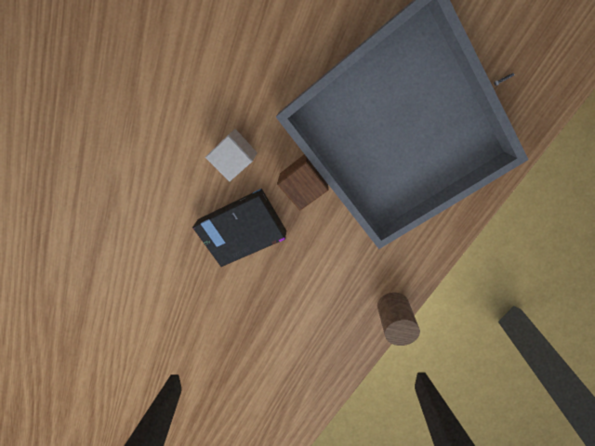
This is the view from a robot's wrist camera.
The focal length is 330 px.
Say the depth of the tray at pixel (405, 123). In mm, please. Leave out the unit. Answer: 320
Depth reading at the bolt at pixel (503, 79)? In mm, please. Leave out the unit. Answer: 300
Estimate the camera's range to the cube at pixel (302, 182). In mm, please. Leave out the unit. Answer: 317
